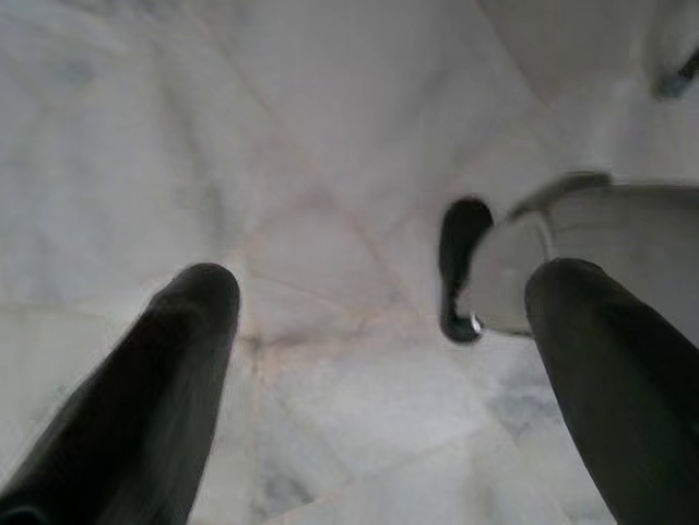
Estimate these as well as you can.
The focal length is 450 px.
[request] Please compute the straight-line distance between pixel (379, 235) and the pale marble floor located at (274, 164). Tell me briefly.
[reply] Around 16.0 cm.
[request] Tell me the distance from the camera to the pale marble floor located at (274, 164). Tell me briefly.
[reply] 56.2 cm or so.
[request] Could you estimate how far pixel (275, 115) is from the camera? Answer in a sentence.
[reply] Its depth is about 55.2 cm.
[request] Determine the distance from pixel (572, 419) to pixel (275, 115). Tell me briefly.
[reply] approx 53.2 cm
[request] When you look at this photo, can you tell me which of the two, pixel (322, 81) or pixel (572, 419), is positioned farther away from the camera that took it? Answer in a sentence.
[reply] It's pixel (322, 81).
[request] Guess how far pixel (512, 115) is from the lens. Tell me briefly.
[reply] Estimated at 53.5 cm.
